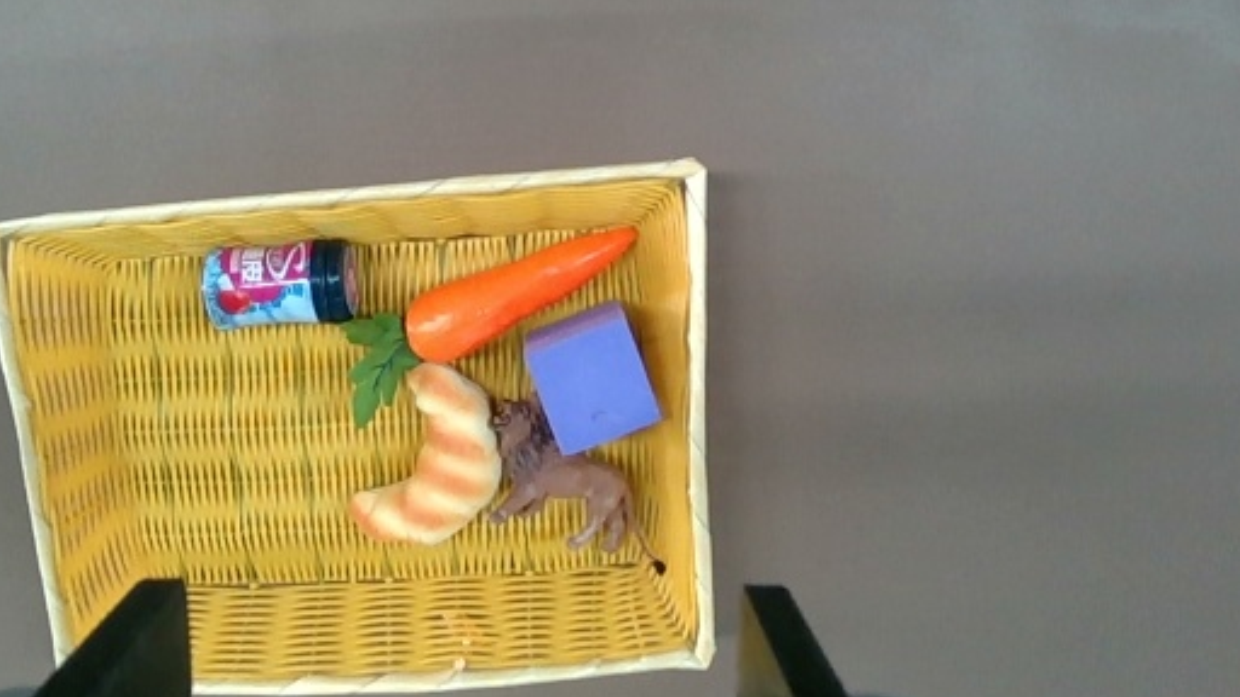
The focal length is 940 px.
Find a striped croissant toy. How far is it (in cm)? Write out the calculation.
Location: (458, 473)
Opposite edges: (404, 540), (473, 383)
Size in pixels = √((473 − 404)² + (540 − 383)²) = 171 px
Real size ≈ 10.5 cm
Depth = focal length × real size ÷ size in pixels = 940 × 10.5 ÷ 171 = 57.7 cm
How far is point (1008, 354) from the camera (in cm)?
56.5
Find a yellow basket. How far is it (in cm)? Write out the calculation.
Location: (194, 453)
Opposite edges: (25, 471), (703, 412)
Size in pixels = √((703 − 25)² + (471 − 412)²) = 681 px
Real size ≈ 38.2 cm
Depth = focal length × real size ÷ size in pixels = 940 × 38.2 ÷ 681 = 52.7 cm
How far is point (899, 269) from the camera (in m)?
0.558
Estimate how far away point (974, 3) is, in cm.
53.3
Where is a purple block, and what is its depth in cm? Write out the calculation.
Location: (587, 364)
Opposite edges: (569, 319), (614, 439)
Size in pixels = √((614 − 569)² + (439 − 319)²) = 128 px
Real size ≈ 7.0 cm
Depth = focal length × real size ÷ size in pixels = 940 × 7.0 ÷ 128 = 51.4 cm
